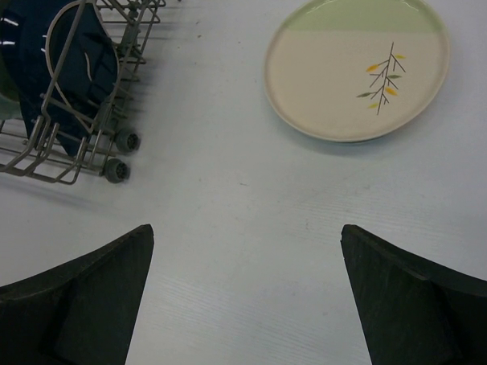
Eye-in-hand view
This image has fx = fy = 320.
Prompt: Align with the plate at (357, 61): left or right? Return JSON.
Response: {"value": "right"}

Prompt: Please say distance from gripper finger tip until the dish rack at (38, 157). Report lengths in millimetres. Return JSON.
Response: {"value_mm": 304}

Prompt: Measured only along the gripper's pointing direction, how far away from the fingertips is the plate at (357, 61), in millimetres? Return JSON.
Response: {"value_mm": 286}

